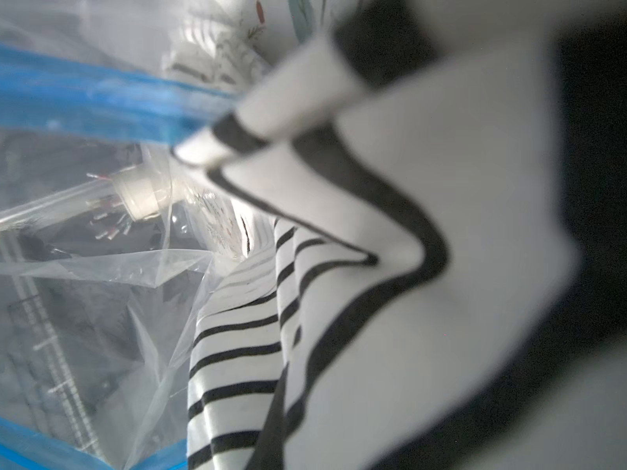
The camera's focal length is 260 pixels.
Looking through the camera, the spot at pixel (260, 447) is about 6.1 cm away.
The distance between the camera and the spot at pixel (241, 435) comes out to 10.6 cm.
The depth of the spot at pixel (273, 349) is 12.4 cm.
